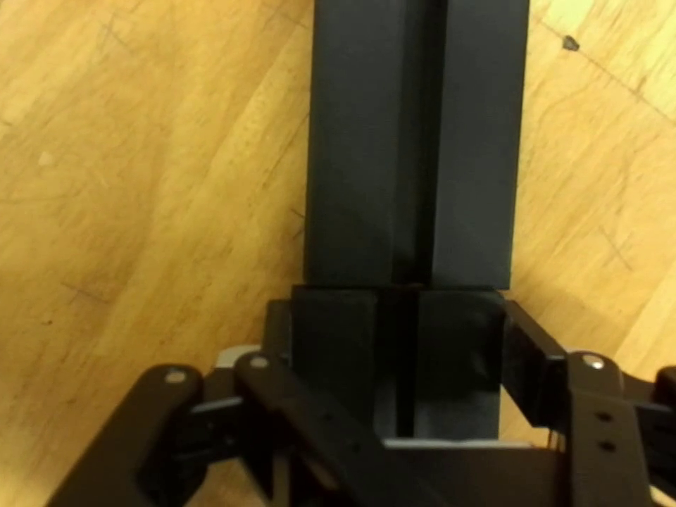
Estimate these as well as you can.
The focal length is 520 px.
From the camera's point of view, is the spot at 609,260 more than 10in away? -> Nope
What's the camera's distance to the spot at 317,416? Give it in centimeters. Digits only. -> 9.4
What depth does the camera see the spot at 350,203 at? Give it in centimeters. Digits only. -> 14.6
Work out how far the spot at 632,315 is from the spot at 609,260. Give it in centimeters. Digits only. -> 2.2
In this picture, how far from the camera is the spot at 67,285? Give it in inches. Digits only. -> 6.0
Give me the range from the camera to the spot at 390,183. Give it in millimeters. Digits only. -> 148
